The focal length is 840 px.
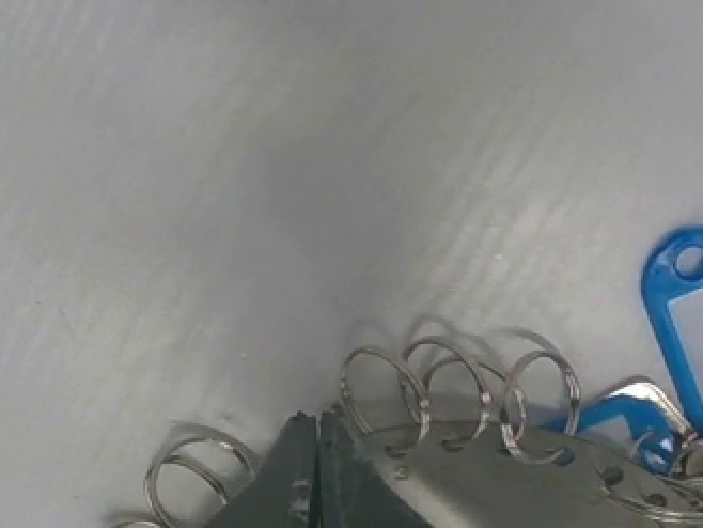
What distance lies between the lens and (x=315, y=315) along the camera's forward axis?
0.556 ft

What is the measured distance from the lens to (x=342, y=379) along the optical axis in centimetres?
17.2

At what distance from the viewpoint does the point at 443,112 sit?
16.1 centimetres

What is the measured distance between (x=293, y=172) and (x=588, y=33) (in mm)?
60

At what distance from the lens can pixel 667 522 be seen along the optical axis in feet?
0.584

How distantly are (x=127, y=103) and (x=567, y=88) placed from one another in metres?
0.083

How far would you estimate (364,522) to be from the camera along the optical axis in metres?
0.092

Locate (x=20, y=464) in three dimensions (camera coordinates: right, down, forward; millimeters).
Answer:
(-72, 44, 176)

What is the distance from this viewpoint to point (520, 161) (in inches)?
6.45

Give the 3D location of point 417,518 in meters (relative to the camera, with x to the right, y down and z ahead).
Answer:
(0.008, 0.029, 0.094)

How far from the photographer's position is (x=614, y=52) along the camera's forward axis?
16.0 centimetres

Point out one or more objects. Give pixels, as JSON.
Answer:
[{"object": "keyring", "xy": [582, 526]}]

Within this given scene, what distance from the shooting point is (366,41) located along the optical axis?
0.519 ft

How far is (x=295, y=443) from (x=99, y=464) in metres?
0.072

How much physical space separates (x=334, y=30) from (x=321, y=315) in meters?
0.055
